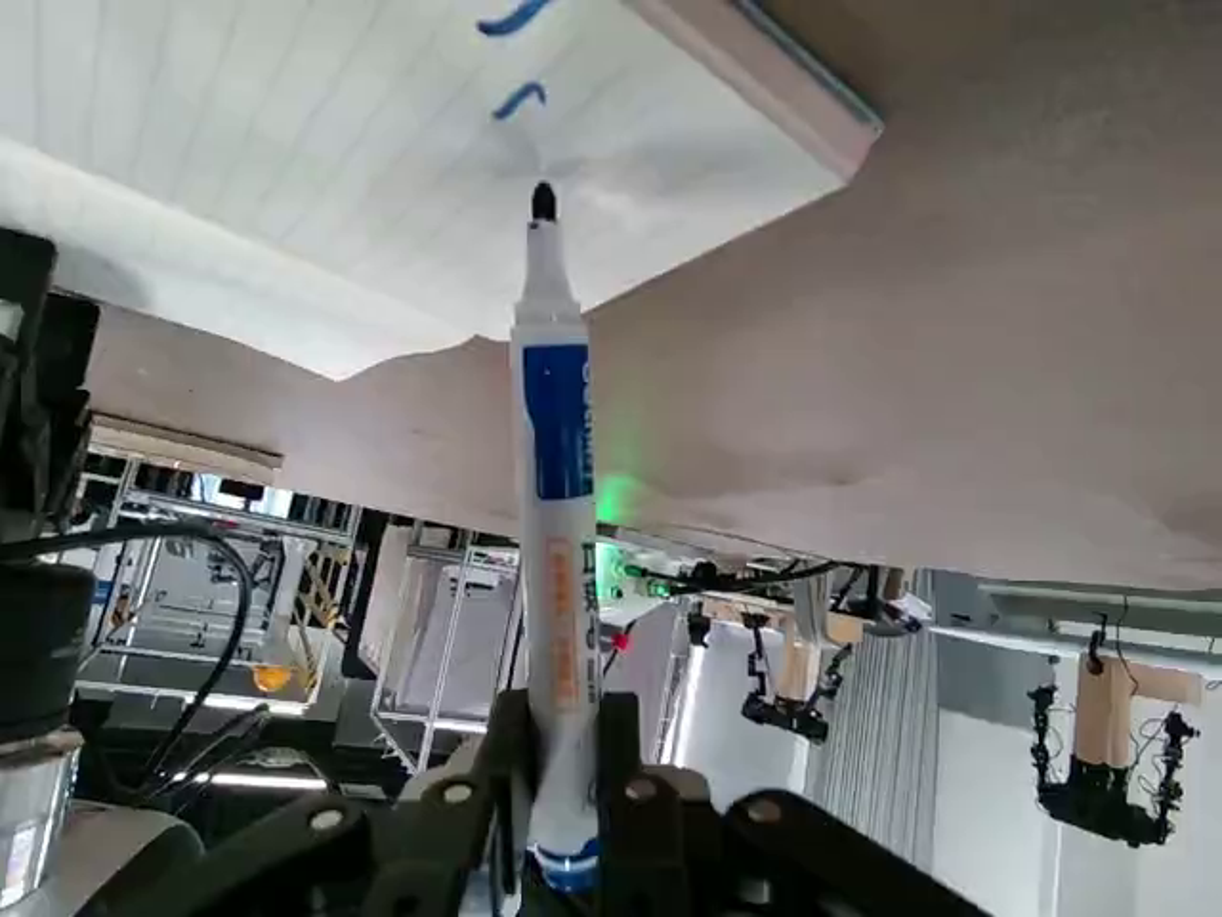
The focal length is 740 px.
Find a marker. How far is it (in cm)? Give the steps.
Location: (548, 342)
Edge pixels: (522, 537), (595, 534)
Span in the image = √((595 − 522)² + (537 − 534)²) = 73 px
True span ≈ 1.3 cm
Depth = focal length × true span ÷ span in the image = 740 × 1.3 ÷ 73 = 13.2 cm
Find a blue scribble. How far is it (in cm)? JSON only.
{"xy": [493, 27], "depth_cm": 10.4}
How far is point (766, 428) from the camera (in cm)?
32.3
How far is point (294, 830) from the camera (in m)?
0.100
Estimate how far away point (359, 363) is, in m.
0.313
